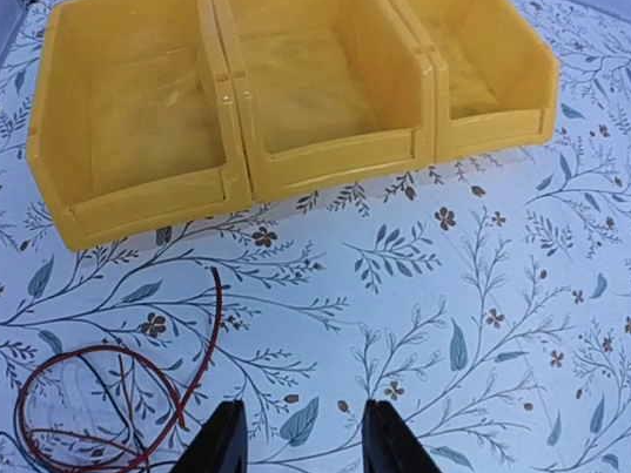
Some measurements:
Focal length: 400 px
depth of pixel (88, 19)
(in meters)
=> 0.231 m
What's the spatial distance between pixel (546, 400) and pixel (276, 406) (meters)?
=> 0.188 m
Depth of pixel (64, 51) from the viewer (meters)?
=> 0.218 m
How far would I have to move to get from pixel (437, 453) to pixel (181, 292) in a straight line (meters)?
=> 0.191 m
Can you measure pixel (88, 19) to pixel (411, 134) (meters)?
=> 0.247 m
At what distance from the camera does pixel (437, 453) appear (meters)?
=> 0.221 m
Tell me the distance from the viewpoint to pixel (546, 400). (in meters)
=> 0.237 m
